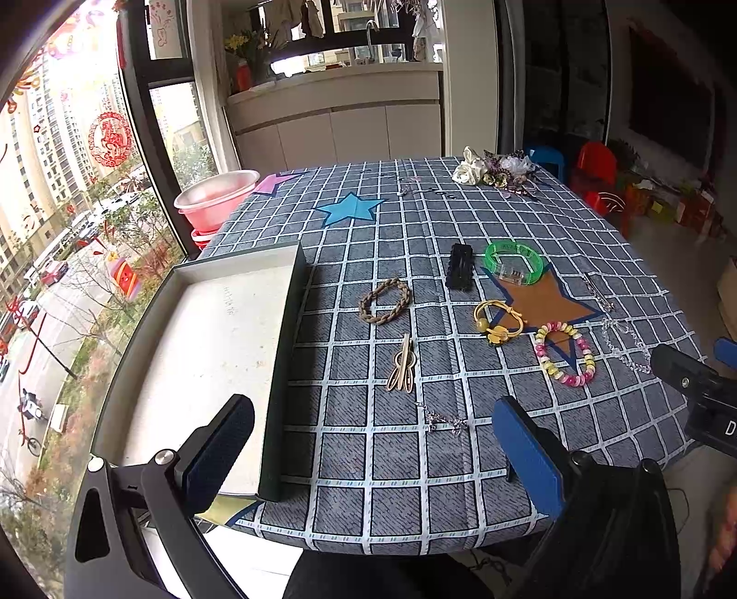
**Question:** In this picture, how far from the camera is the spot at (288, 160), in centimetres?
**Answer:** Roughly 136.8cm.

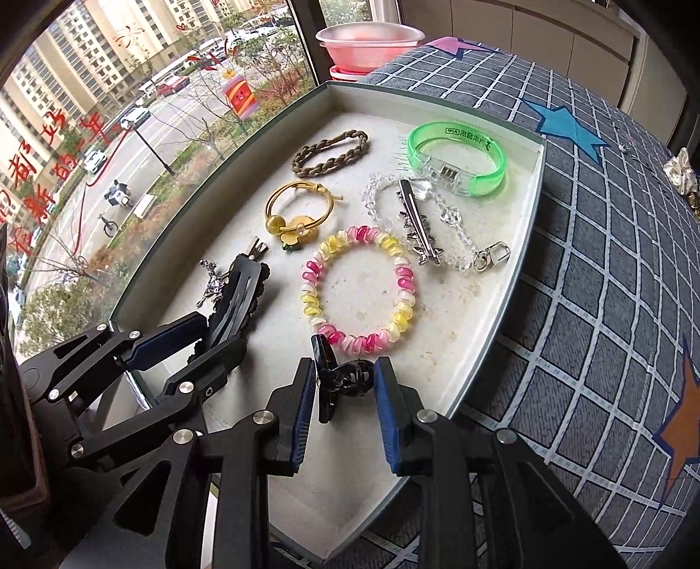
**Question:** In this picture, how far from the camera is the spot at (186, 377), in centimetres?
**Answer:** Roughly 10.6cm.

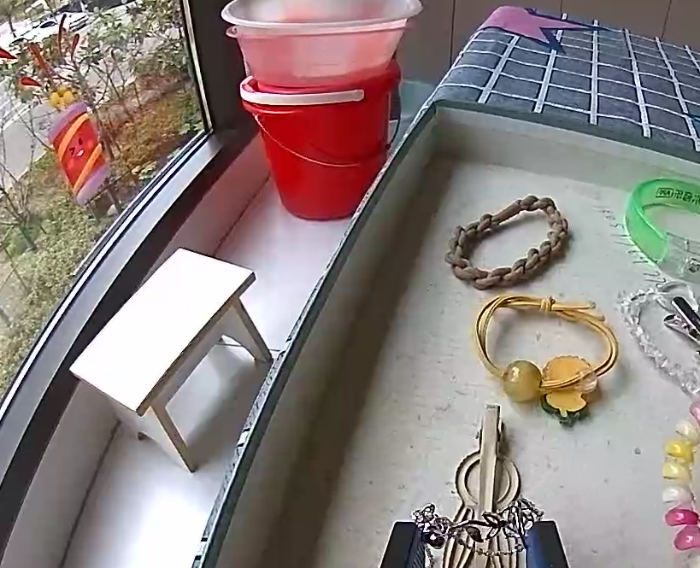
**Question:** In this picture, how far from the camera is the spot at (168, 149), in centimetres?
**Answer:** Roughly 110.6cm.

